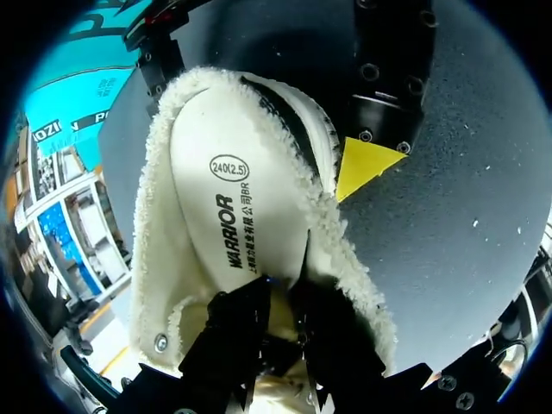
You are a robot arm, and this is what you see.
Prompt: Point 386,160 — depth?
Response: 2.6 inches

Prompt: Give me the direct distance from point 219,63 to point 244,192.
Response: 2.9 inches

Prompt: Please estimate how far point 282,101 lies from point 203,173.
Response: 1.9 inches

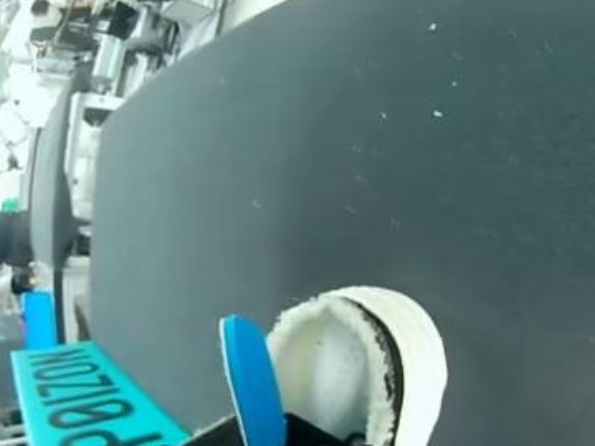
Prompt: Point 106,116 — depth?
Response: 44.6 inches

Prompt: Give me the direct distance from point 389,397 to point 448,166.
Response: 4.1 inches

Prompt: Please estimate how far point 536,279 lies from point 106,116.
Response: 53.7 inches

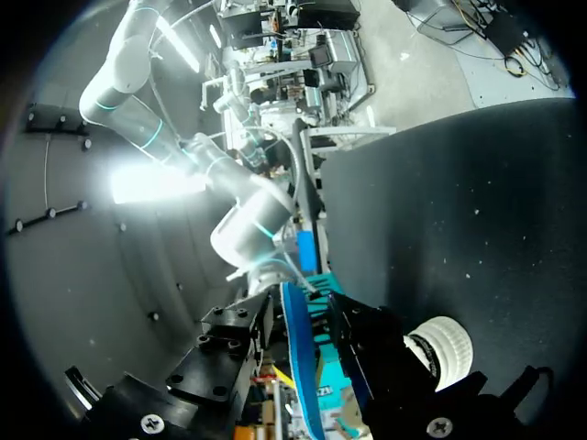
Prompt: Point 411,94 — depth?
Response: 35.2 inches

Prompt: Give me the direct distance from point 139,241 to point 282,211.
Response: 121.8 inches

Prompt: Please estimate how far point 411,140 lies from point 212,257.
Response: 226.7 inches

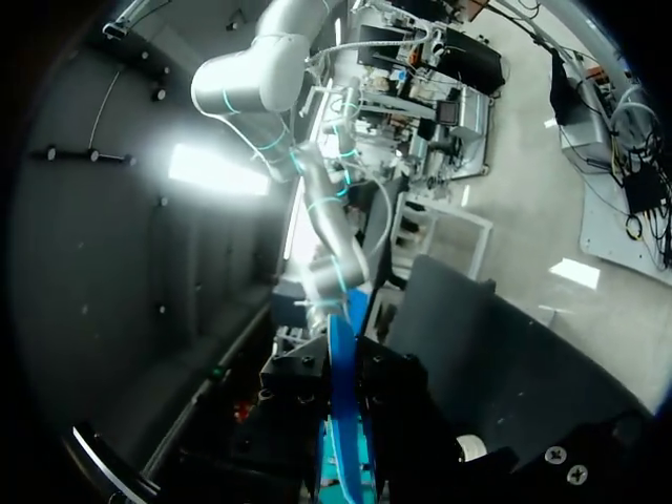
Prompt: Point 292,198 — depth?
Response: 234.0 inches

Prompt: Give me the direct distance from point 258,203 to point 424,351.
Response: 225.0 inches

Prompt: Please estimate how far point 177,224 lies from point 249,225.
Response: 107.4 inches

